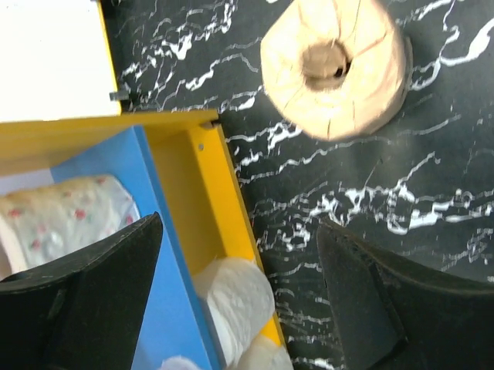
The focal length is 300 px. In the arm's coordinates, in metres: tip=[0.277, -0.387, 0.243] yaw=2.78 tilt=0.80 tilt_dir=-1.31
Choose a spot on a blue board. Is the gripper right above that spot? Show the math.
Blue board: at (174, 331)
Where the gripper would land: (346, 161)
Error right in the image ≈ -0.144 m
Error up in the image ≈ -0.188 m
Image right, in the arm's axes = (cos(yaw), sin(yaw)) = (cos(2.78), sin(2.78)) = (-0.935, 0.354)
Image up, in the arm's axes = (-sin(yaw), cos(yaw)) = (-0.354, -0.935)
Move = error right · image right + error up · image up = -0.144 · (-0.935, 0.354) + (-0.188) · (-0.354, -0.935) = (0.201, 0.125) m
Target = tip + move = (0.277, -0.387) + (0.201, 0.125) = (0.478, -0.262) m
Distance to move = √(0.201² + 0.125²) = 0.237 m
Lined up (within 0.02 m)? 0.237 ≥ 0.02, so no
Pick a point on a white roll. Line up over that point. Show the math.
White roll: at (232, 285)
Where the gripper would land: (346, 161)
Error right in the image ≈ -0.111 m
Error up in the image ≈ -0.156 m
Image right, in the arm's axes = (cos(yaw), sin(yaw)) = (cos(2.78), sin(2.78)) = (-0.935, 0.354)
Image up, in the arm's axes = (-sin(yaw), cos(yaw)) = (-0.354, -0.935)
Move = error right · image right + error up · image up = -0.111 · (-0.935, 0.354) + (-0.156) · (-0.354, -0.935) = (0.159, 0.107) m
Target = tip + move = (0.277, -0.387) + (0.159, 0.107) = (0.436, -0.280) m
Distance to move = √(0.159² + 0.107²) = 0.192 m
Lined up to begin with (within 0.02 m)? 0.192 ≥ 0.02, so no
